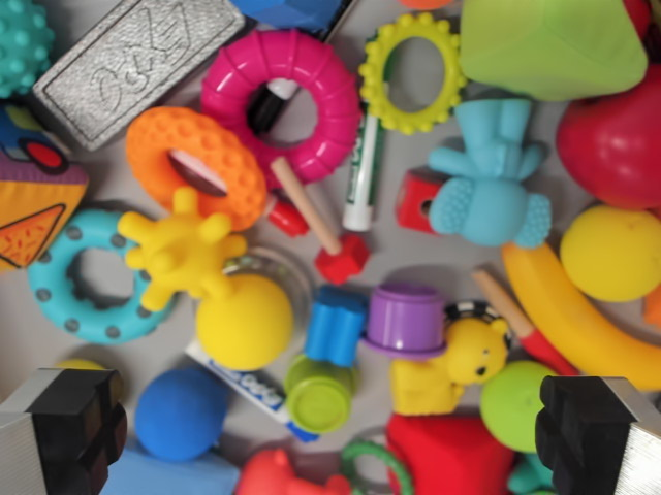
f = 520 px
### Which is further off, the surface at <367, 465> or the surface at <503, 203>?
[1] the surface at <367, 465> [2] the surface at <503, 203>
[1]

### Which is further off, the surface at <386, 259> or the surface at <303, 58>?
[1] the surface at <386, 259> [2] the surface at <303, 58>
[1]

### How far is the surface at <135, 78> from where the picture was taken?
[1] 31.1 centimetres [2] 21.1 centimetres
[1]

